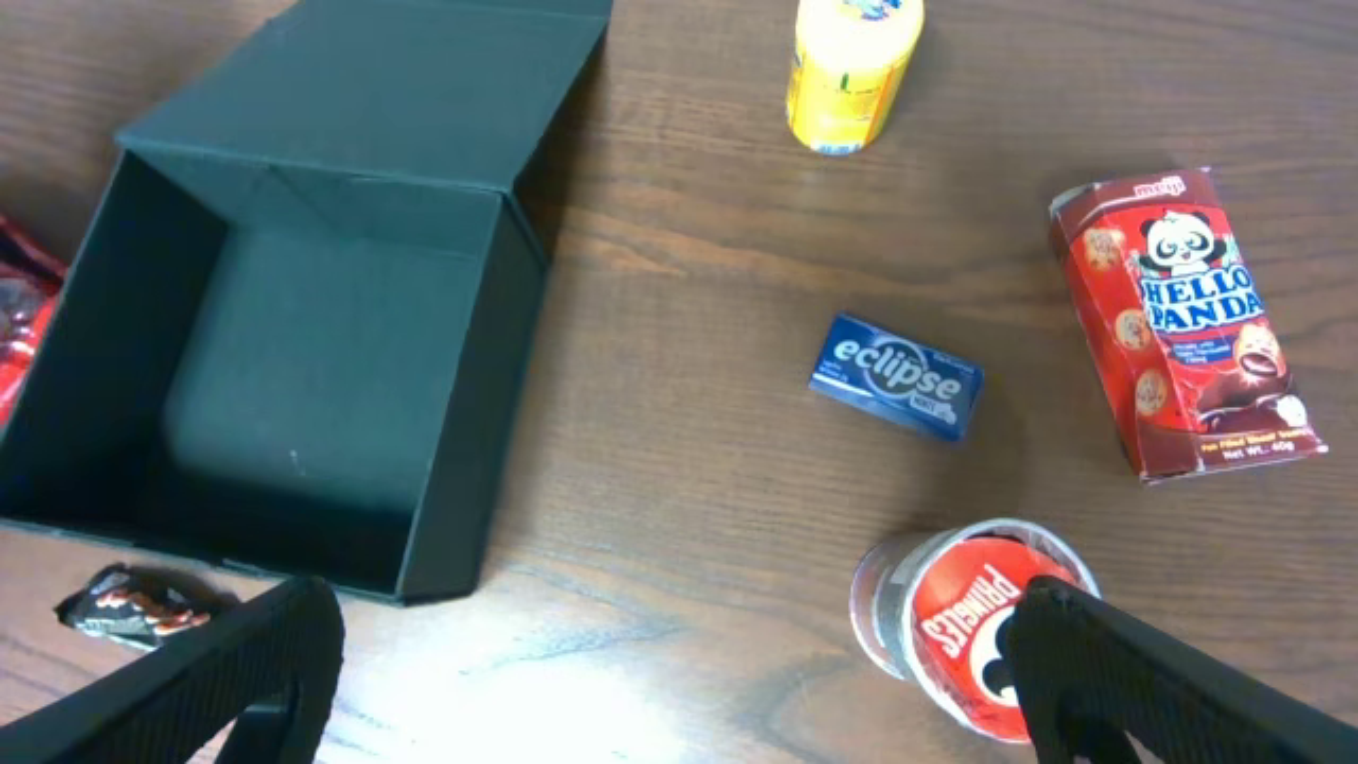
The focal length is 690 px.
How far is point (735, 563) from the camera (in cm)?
33.8
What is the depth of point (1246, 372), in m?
0.301
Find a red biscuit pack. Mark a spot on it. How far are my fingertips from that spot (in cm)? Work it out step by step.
Where the fingertips would meet: pixel (671, 631), depth ≈ 9.5 cm
Red biscuit pack: pixel (1210, 412), depth ≈ 29.8 cm
Forward = object depth − fingertip depth = 29.8 − 9.5 = 20.3 cm
Right of the fingertips ≈ 23.6 cm
Down from the fingertips ≈ -2.0 cm
Distance = √(forward² + right² + down²) = √(20.3² + 23.6² + (-2.0)²) = 31.2 cm
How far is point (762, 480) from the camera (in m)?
0.348
